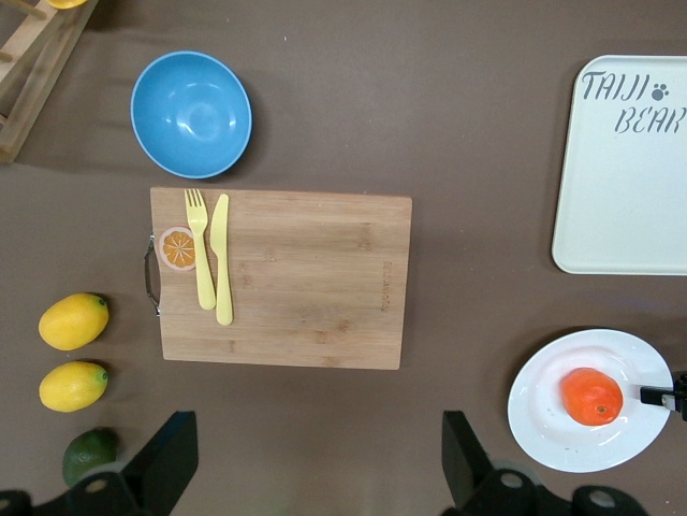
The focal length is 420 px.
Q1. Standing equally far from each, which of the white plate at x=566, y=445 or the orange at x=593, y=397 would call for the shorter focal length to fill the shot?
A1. The white plate

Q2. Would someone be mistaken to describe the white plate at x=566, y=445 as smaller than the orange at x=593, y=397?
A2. Yes

